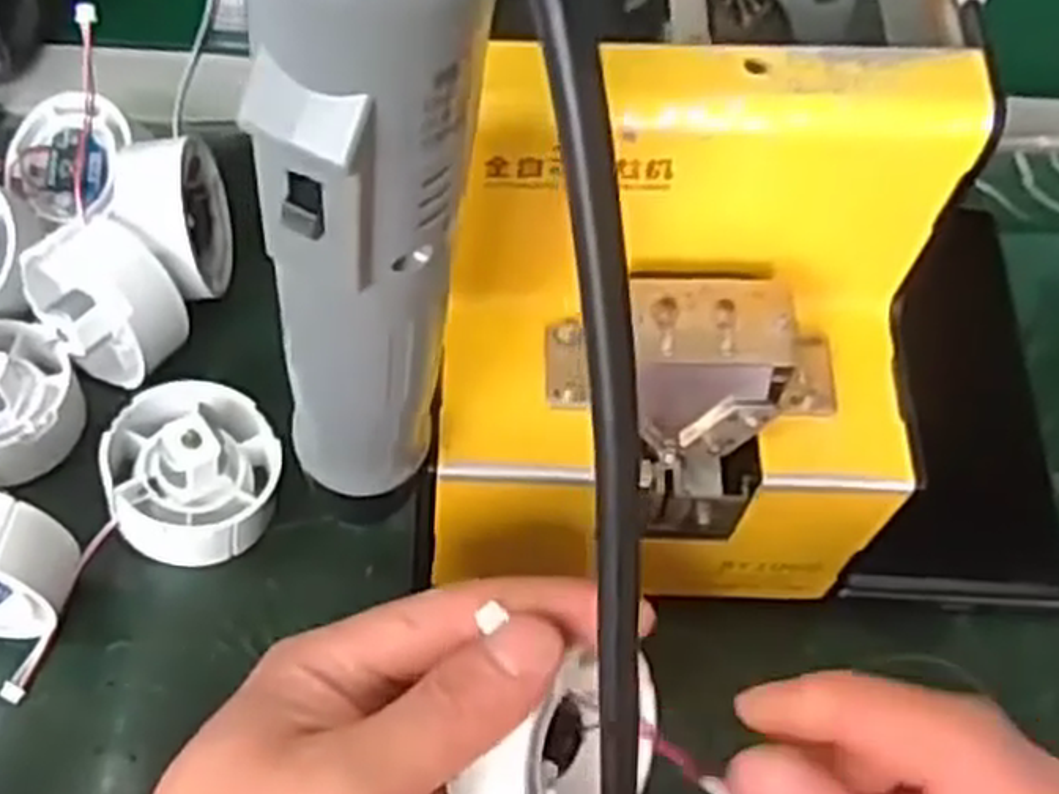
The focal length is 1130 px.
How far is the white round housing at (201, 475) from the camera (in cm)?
35.4
